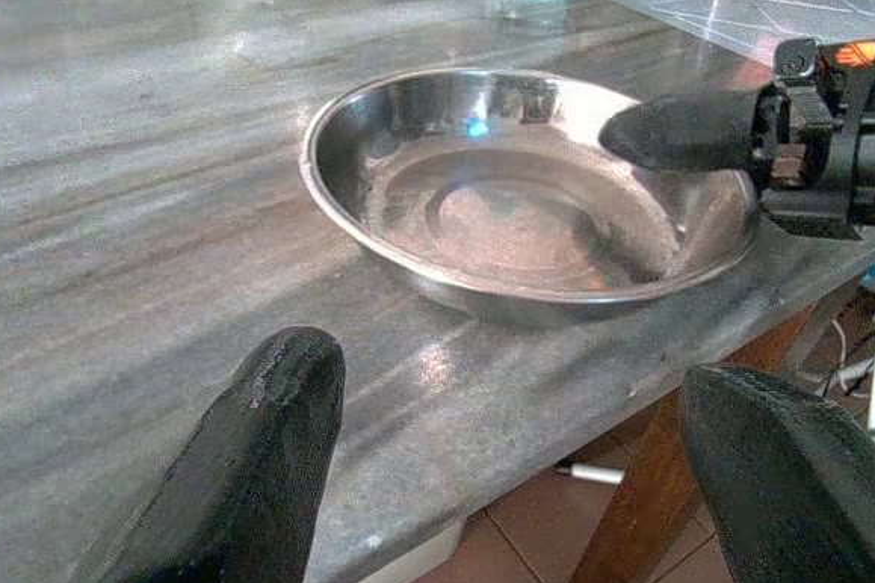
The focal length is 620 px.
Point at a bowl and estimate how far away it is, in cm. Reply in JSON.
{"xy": [475, 177], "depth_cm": 26.3}
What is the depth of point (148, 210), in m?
0.23
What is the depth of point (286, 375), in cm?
8.2
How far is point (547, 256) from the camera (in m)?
0.23
